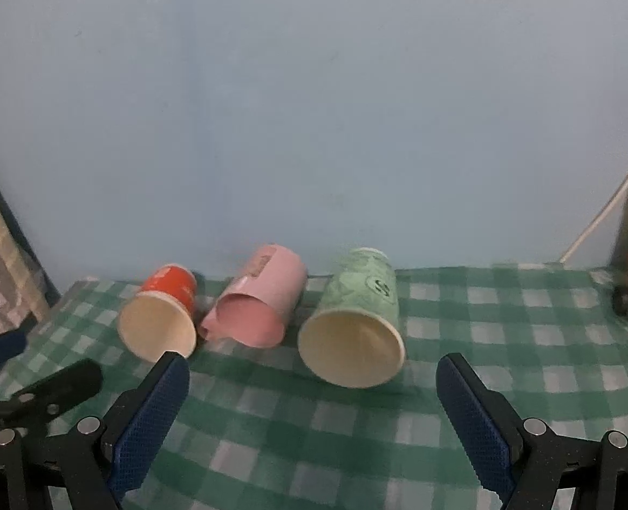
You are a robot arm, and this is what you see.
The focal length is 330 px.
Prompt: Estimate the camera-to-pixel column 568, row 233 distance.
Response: Approx. 328mm.

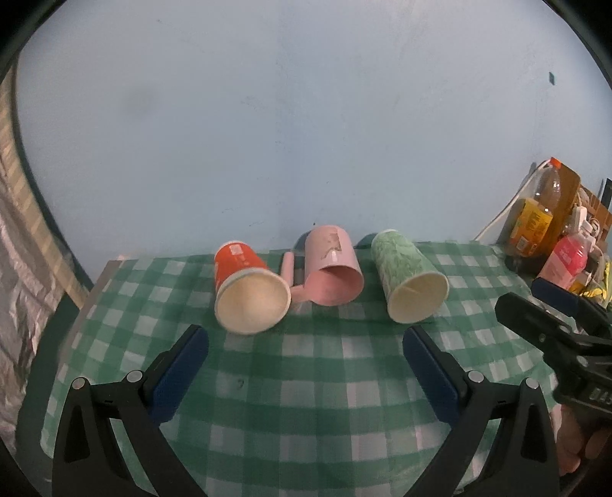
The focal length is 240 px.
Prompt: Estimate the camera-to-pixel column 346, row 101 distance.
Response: Approx. 253mm.

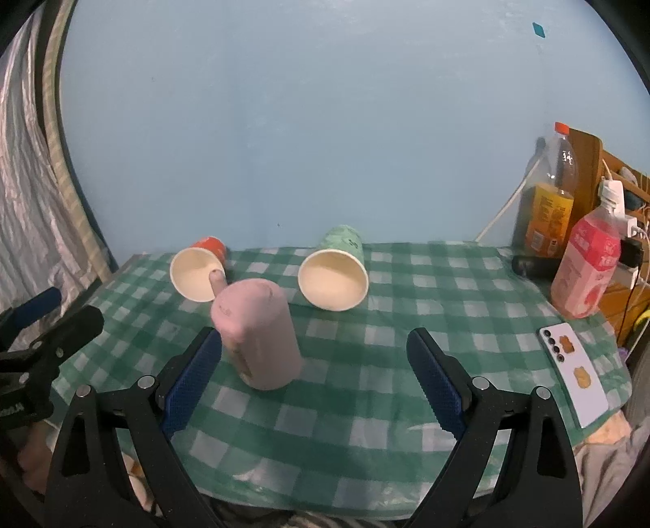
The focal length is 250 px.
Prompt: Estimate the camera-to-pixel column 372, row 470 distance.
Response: Approx. 150mm.

